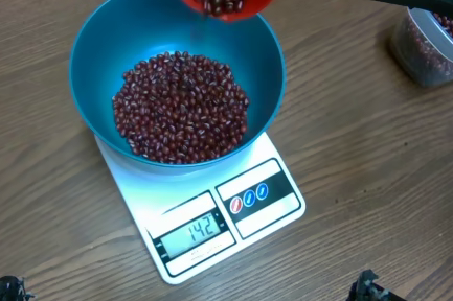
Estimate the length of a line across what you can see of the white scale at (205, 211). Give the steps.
Real size ≈ 15.1 cm
Opposite edges: (132, 213), (271, 144)
Apparent size = √((271 − 132)² + (213 − 144)²) = 155 px
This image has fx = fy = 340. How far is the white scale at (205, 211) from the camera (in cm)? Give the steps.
Distance = focal length × real size ÷ apparent size = 340 × 15.1 ÷ 155 = 33.1 cm
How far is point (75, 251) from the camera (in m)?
0.320
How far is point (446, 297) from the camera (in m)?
0.325
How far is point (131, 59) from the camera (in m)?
0.328
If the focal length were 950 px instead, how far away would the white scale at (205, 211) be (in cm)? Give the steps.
Distance = focal length × real size ÷ apparent size = 950 × 15.1 ÷ 155 = 92.5 cm
